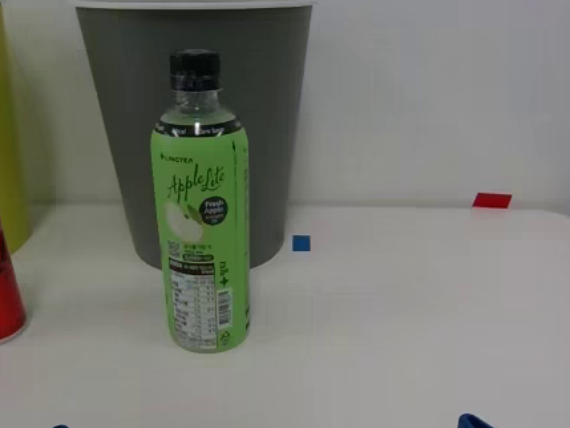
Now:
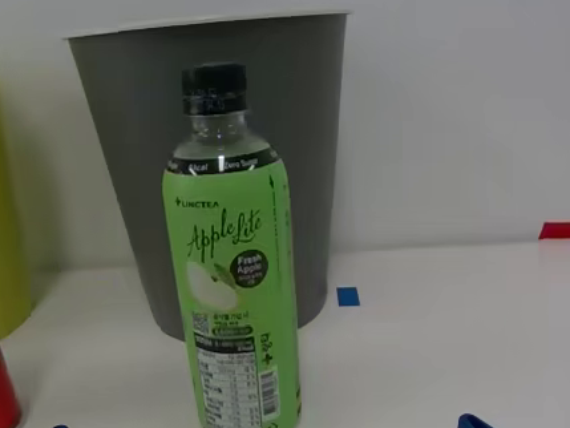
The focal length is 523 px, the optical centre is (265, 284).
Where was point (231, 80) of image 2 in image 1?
[208, 65]
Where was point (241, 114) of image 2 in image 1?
[215, 92]
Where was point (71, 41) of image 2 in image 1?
[77, 10]
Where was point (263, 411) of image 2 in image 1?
[219, 321]
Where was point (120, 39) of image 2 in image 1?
[121, 14]
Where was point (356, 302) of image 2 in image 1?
[308, 248]
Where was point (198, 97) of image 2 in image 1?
[182, 76]
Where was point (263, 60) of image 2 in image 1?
[238, 42]
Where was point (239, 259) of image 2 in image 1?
[206, 203]
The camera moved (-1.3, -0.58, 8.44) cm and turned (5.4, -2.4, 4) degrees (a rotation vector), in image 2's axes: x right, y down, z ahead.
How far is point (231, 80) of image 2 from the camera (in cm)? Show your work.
In image 1: (208, 65)
Lens distortion: small
With the camera's turn undone = (208, 65) rotated by (-5.4, 2.4, -4) degrees = (219, 125)
Shift in y = 125 - 80 = 45 px
Pixels from centre = 125 - 284 = -159 px
Depth = (focal length · move down - pixels from centre · move ahead) / shift = (523 · (-0.58) - (-159) · 8.44) / 45 = (-303.34 - (-1341.96)) / 45 = 1038.62 / 45 = 23.1 cm
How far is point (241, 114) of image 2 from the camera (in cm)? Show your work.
In image 1: (215, 92)
Lens distortion: small
With the camera's turn undone = (215, 92) rotated by (-5.4, 2.4, -4) degrees = (227, 150)
Shift in y = 150 - 114 = 36 px
Pixels from centre = 150 - 284 = -134 px
Depth = (focal length · move down - pixels from centre · move ahead) / shift = (523 · (-0.58) - (-134) · 8.44) / 36 = (-303.34 - (-1130.96)) / 36 = 827.62 / 36 = 23.0 cm
